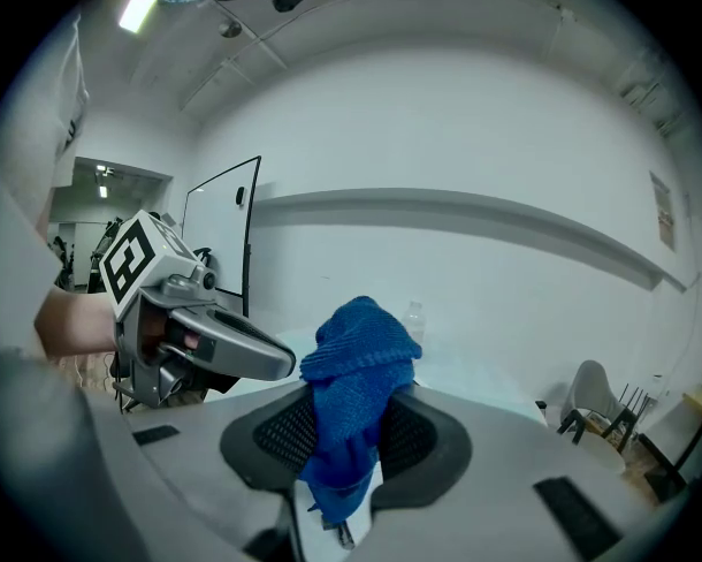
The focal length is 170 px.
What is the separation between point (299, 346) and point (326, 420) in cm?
62.1

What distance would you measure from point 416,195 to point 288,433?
3.235 ft

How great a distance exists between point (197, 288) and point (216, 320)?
0.048 m

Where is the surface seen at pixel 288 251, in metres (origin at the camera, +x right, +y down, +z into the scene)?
(-0.447, -0.212, 1.199)

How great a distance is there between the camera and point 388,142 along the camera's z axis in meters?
0.786

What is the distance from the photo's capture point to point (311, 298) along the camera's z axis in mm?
1148

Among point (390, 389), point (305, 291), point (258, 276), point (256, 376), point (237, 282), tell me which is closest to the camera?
point (390, 389)

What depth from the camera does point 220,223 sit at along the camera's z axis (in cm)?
102.1

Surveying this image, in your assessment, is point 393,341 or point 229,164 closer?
point 393,341

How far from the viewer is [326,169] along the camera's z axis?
2.992 ft

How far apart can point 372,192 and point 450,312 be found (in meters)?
0.768

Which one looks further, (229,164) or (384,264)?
(229,164)

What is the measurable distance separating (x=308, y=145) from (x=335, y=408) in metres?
1.306

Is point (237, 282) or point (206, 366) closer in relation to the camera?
point (206, 366)

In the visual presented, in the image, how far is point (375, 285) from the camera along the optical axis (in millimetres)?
995

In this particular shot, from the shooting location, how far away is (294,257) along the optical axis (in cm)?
118.4

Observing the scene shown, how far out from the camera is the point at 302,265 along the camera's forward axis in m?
1.163

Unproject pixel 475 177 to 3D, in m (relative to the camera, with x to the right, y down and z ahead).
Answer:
(0.582, -0.490, 0.653)

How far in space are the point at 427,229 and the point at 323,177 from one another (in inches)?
25.49

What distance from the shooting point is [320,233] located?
110.4 centimetres

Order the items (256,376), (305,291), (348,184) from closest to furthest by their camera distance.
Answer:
(256,376) → (348,184) → (305,291)

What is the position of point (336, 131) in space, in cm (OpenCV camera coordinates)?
(-8.6, -90.9, 88.3)

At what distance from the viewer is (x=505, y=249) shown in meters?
0.736
